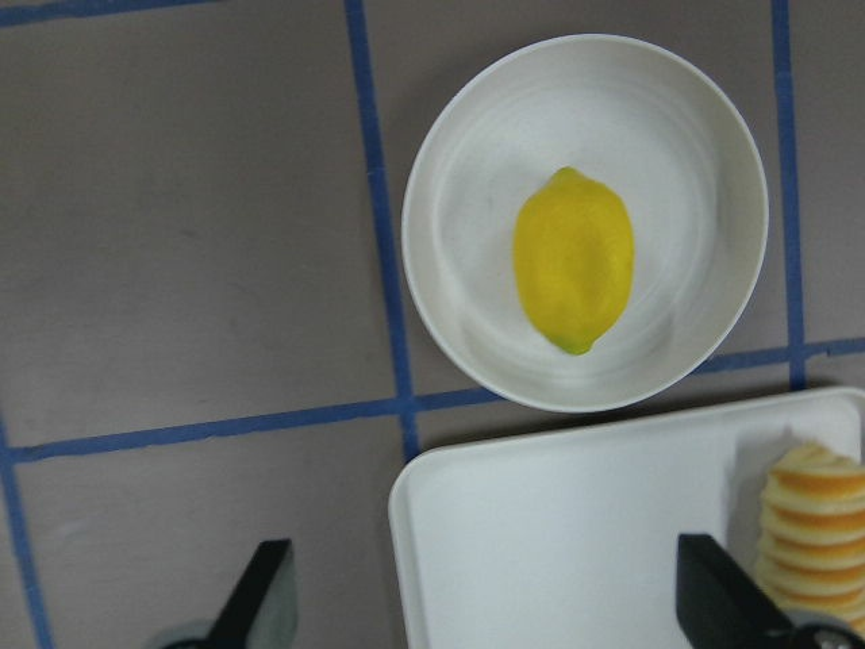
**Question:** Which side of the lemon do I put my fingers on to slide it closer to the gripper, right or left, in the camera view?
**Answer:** Right.

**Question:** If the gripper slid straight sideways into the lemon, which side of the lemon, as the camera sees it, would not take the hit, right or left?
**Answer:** Right.

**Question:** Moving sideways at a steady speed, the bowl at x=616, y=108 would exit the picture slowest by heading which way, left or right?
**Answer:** Left.

